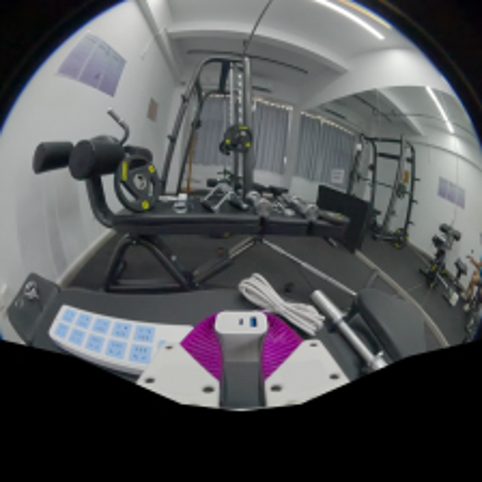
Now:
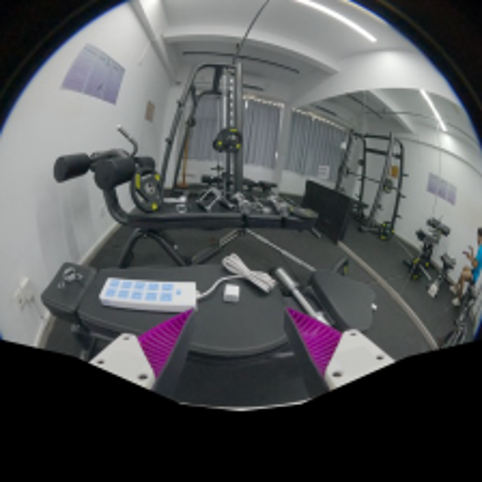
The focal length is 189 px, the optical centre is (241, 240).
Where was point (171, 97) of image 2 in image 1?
[175, 97]
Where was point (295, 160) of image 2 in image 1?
[304, 166]
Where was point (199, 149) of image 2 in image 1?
[204, 153]
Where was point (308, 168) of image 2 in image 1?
[317, 175]
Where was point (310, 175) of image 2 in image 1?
[321, 181]
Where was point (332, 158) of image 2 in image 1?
[341, 164]
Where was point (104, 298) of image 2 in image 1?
[53, 336]
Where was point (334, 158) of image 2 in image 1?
[343, 164]
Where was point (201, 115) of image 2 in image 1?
[207, 116]
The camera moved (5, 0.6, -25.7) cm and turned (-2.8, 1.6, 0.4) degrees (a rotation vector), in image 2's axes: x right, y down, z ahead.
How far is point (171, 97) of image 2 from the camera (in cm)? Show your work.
Same point in image 1: (175, 97)
Lens distortion: too large to triangulate
Depth ~ 290.0 cm
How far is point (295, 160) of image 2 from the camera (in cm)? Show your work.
Same point in image 1: (304, 166)
Lens distortion: too large to triangulate
Depth ~ 468.1 cm
